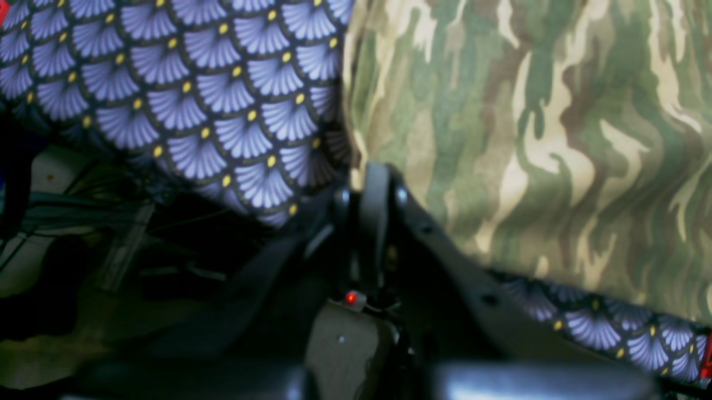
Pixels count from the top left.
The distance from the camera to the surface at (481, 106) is 16 cm.
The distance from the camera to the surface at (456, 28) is 17 cm.
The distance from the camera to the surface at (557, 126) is 17 cm.
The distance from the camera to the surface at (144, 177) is 17 cm.
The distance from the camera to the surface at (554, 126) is 17 cm.
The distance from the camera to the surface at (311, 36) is 18 cm.
